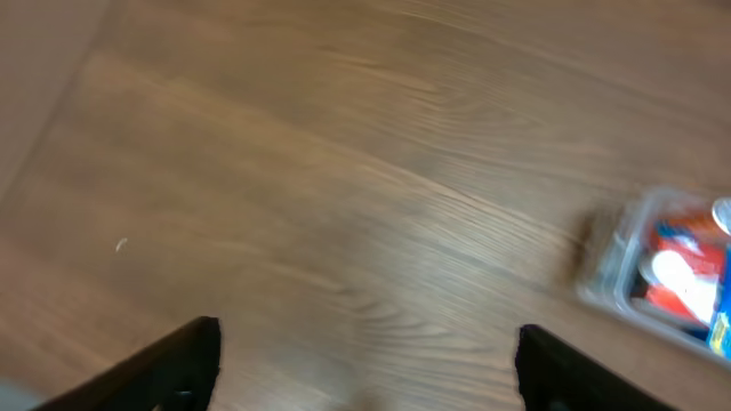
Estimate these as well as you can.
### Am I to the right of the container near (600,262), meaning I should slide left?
No

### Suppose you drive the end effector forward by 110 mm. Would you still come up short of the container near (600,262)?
Yes

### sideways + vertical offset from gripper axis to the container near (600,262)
Right 251 mm, then down 156 mm

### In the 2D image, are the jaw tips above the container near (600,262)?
No

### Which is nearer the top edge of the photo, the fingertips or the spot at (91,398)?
The fingertips

